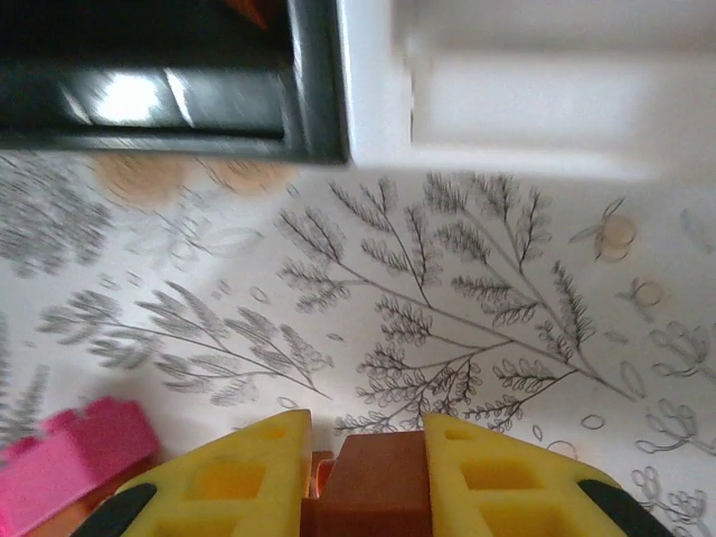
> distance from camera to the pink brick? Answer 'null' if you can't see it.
12.1cm
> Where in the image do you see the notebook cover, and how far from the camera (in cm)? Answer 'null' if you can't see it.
null
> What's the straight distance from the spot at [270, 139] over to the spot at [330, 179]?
3.4cm
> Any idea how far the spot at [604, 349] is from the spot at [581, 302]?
1.6cm
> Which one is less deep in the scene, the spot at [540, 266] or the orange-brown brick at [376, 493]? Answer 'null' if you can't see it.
The orange-brown brick at [376, 493]
